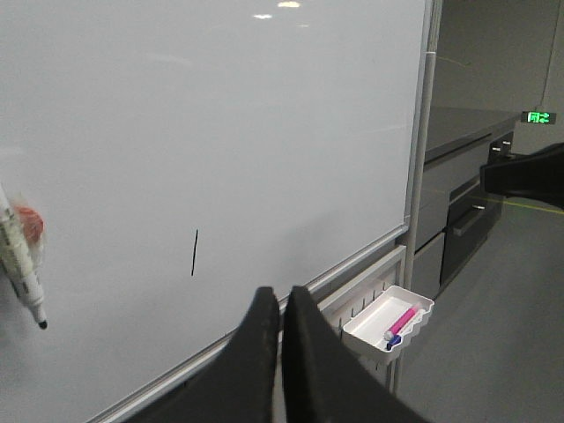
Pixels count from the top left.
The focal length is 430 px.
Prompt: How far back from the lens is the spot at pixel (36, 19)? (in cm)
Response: Somewhere near 26.0 cm.

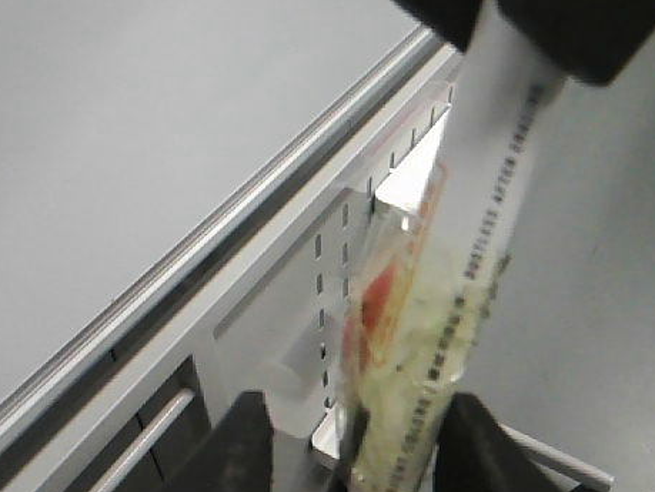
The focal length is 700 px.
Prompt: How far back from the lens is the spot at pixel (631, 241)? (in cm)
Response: Somewhere near 155.7 cm.

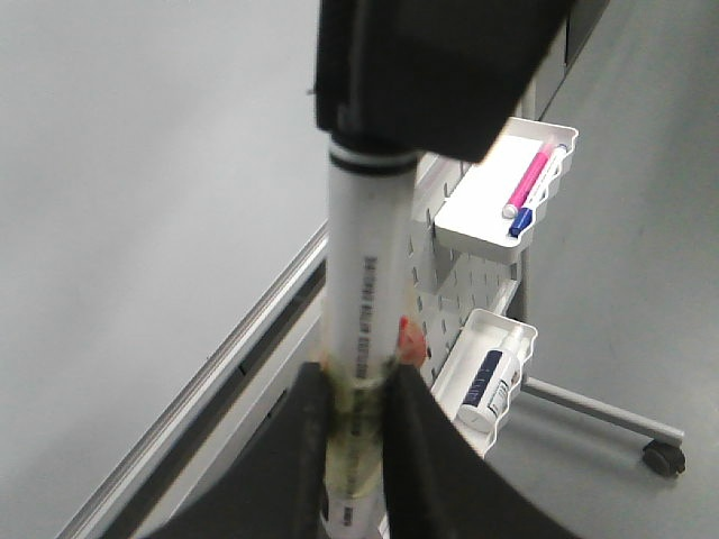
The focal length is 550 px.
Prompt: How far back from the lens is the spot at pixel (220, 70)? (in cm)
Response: Somewhere near 25.9 cm.

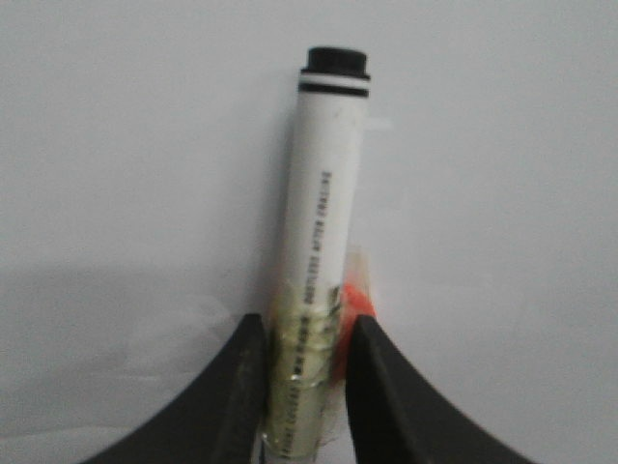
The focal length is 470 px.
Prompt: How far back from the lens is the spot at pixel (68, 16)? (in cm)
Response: Somewhere near 11.4 cm.

